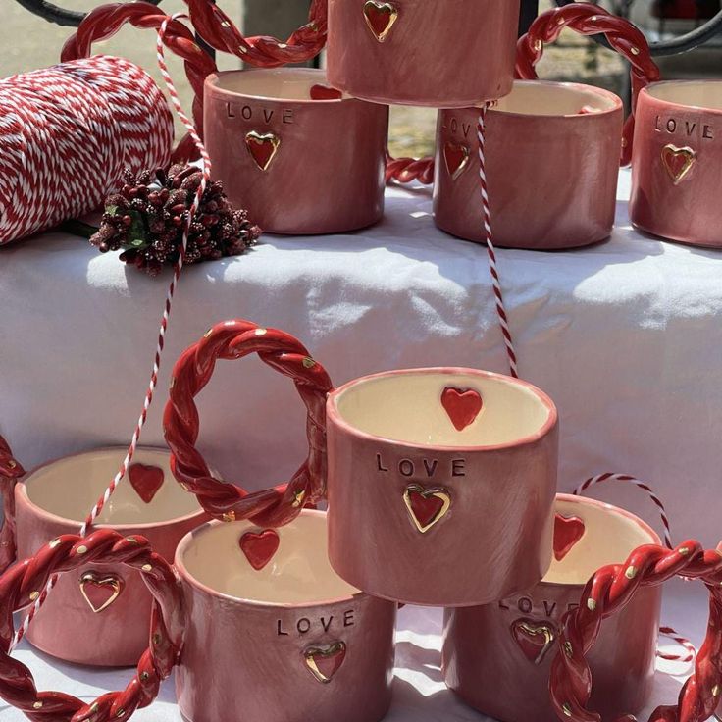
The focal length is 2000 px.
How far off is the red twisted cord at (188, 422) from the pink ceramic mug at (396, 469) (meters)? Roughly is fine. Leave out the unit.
0.10
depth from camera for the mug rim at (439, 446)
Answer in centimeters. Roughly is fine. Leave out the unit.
72
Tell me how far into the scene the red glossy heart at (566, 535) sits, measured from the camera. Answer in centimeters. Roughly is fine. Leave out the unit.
84
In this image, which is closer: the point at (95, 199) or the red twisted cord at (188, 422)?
red twisted cord at (188, 422)
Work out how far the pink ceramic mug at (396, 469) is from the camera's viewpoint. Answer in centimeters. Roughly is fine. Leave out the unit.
72
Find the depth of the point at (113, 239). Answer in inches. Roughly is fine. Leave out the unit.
34
